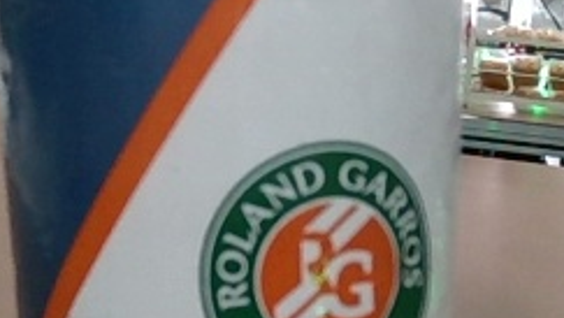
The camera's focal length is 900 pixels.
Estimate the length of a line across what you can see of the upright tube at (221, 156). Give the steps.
True span ≈ 5.8 cm
Edge pixels: (5, 166), (457, 147)
Span in pixels = √((457 - 5)² + (166 - 147)²) = 452 px
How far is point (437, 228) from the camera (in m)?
0.12
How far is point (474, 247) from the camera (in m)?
0.71
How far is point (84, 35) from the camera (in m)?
0.10
